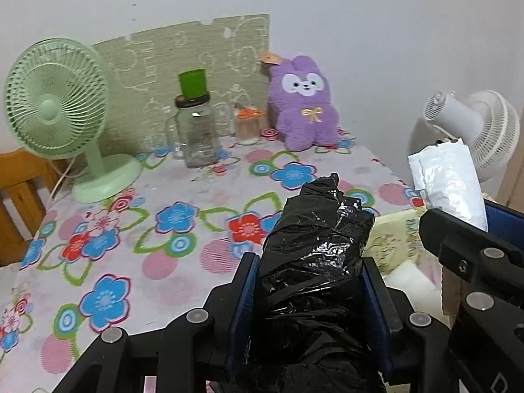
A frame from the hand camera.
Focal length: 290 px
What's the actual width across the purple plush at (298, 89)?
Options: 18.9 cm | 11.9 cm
11.9 cm
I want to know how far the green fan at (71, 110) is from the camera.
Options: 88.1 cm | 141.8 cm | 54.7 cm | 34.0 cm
34.0 cm
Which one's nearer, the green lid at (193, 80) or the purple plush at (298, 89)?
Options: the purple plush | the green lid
the green lid
